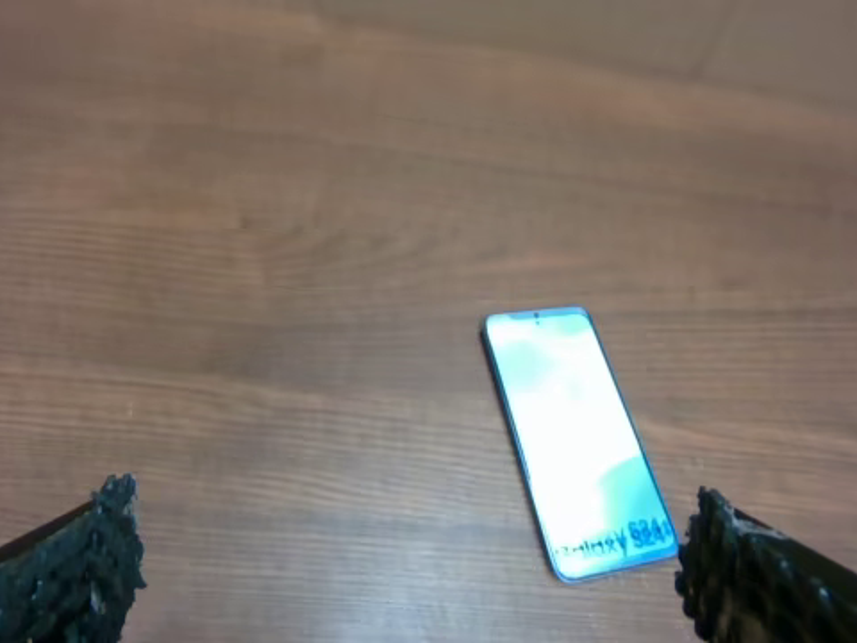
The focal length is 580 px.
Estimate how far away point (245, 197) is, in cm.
40.0
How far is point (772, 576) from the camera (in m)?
0.073
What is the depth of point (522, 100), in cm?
50.8
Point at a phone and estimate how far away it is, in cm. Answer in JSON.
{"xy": [590, 479], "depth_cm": 32.5}
